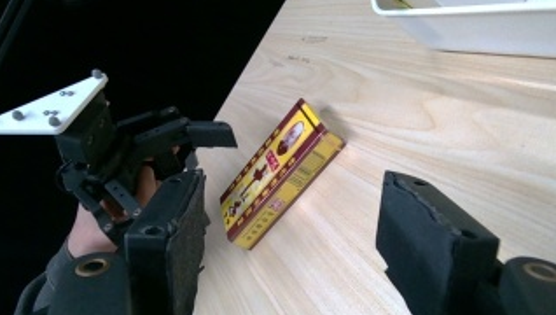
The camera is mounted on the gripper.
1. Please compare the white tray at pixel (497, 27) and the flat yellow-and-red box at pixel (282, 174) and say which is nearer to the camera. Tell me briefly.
Going with the white tray.
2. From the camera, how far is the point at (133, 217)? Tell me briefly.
It's 26.8 cm away.
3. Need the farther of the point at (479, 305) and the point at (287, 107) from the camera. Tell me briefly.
The point at (287, 107) is farther.
